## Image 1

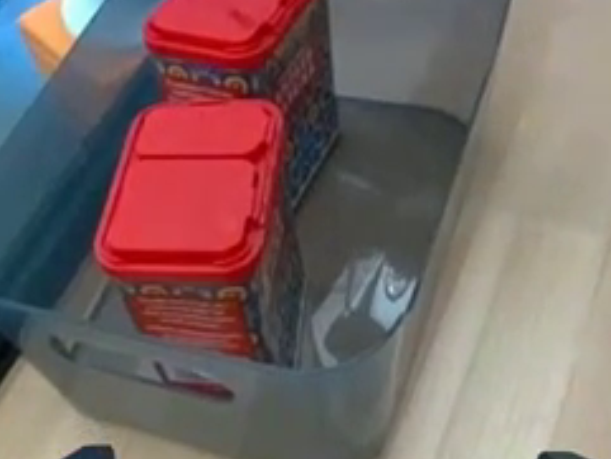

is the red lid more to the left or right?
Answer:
left
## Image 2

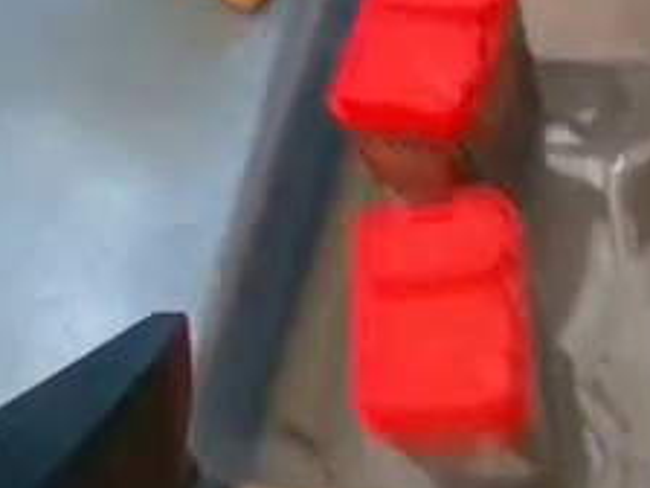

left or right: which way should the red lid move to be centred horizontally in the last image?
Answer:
left
